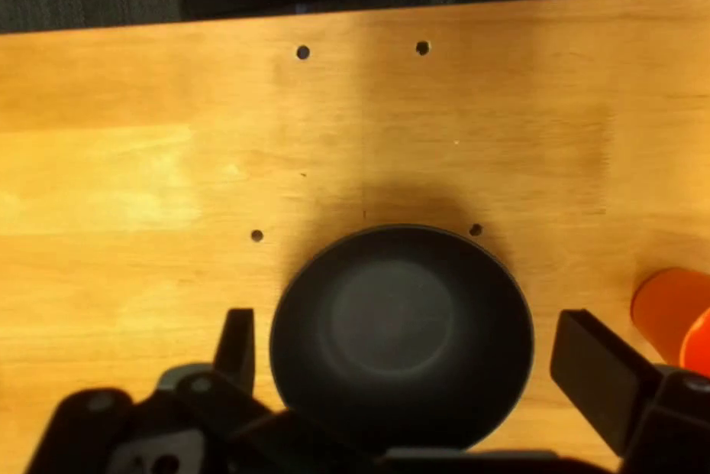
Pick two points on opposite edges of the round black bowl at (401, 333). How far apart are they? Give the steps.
Actual size ≈ 17.2 cm
Edge pixels: (270, 343), (532, 331)
Size in pixels = √((532 − 270)² + (343 − 331)²) = 262 px
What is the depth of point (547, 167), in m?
0.394
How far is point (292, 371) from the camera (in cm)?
40.4
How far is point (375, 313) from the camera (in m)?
0.430
